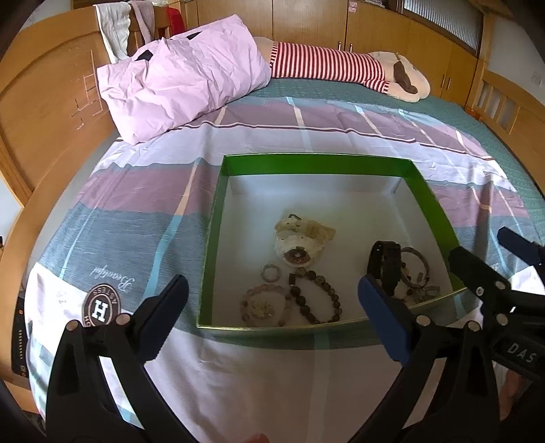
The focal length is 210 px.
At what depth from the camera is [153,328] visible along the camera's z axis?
0.196ft

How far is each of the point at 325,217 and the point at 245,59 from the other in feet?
1.866

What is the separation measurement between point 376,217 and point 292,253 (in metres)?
0.152

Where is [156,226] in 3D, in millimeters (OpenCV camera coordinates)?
(-170, 14, 274)

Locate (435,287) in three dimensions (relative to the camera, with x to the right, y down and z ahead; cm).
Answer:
(20.8, 9.0, 19.7)

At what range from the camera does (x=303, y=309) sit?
20.4 centimetres

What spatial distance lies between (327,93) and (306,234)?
62.0 cm

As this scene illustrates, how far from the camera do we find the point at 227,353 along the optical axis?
0.575 ft

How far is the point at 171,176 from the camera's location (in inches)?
13.51

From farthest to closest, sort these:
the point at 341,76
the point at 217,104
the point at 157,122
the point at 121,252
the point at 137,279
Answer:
the point at 341,76 → the point at 217,104 → the point at 157,122 → the point at 121,252 → the point at 137,279

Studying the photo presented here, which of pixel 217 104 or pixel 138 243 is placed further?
pixel 217 104

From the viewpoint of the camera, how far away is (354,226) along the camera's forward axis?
0.899 ft

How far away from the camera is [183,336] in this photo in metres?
0.183

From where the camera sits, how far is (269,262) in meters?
0.243

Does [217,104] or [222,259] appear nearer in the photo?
[222,259]

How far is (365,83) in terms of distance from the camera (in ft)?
2.376

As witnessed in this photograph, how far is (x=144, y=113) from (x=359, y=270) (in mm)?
547
